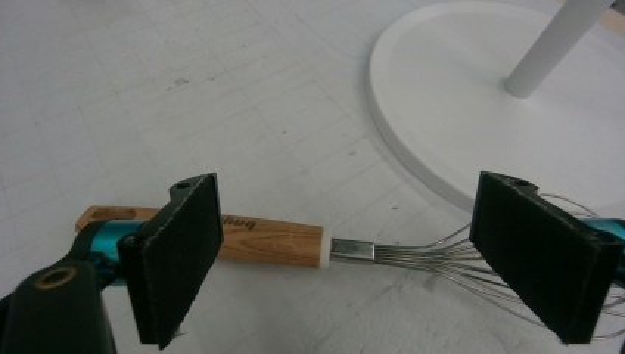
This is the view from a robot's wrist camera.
[request] whats closer to the camera the spot at column 221, row 96 or the spot at column 168, row 236
[reply] The spot at column 168, row 236.
[request] What's the as-the-crow-flies distance from the spot at column 540, row 137 to the spot at column 496, row 73?
[reply] 0.055 m.
[request] How far into the scene is the spot at column 504, row 304, counting from the camera?
[reply] 0.148 m.
[request] Measure the straight-line distance from the spot at column 168, row 236 to the spot at column 221, row 96.
[reply] 0.160 m.
[request] distance from camera to the spot at column 540, row 137?
[reply] 0.192 m.
[request] How far away does the spot at column 496, row 73 sit from the point where this was shot?
[reply] 0.217 m.
